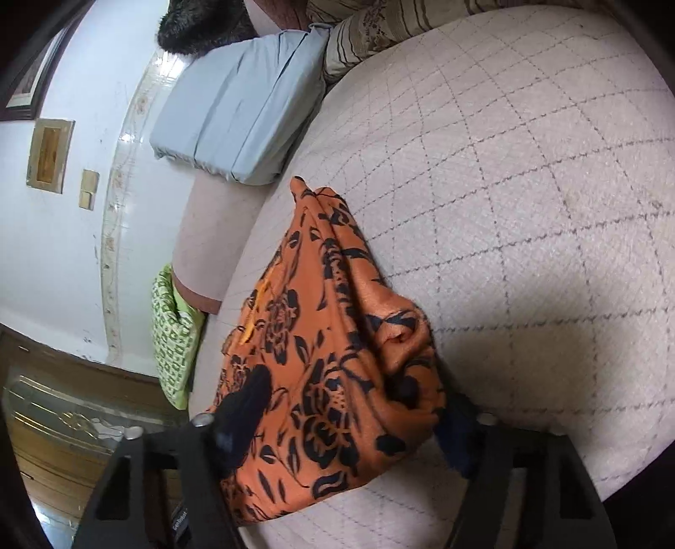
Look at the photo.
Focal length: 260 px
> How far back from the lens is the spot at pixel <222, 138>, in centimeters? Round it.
~42 centimeters
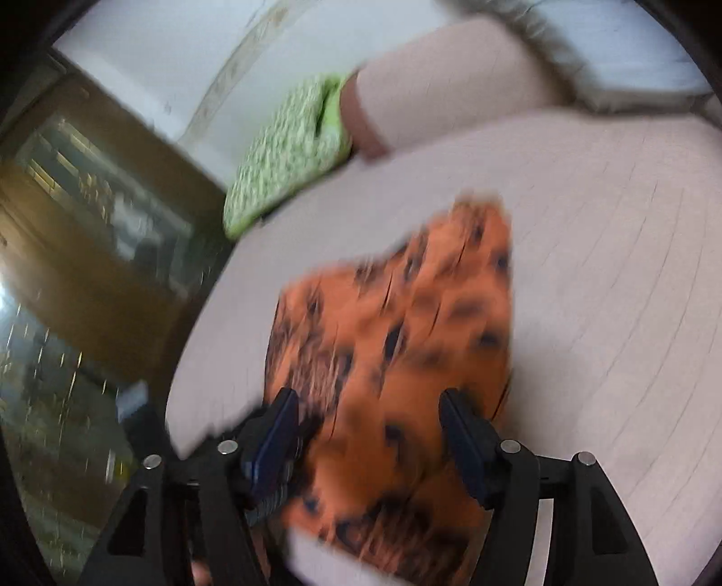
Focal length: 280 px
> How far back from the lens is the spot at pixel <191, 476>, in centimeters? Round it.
~6 centimeters
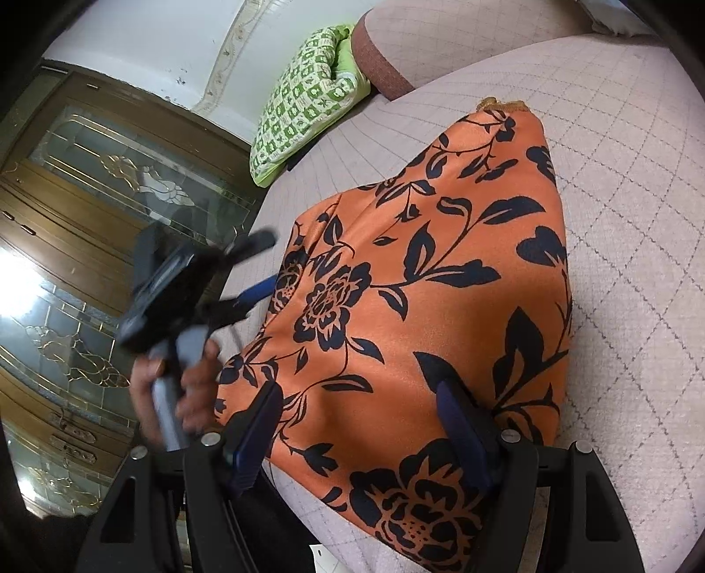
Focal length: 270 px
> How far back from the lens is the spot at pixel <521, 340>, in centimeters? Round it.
~9 centimeters
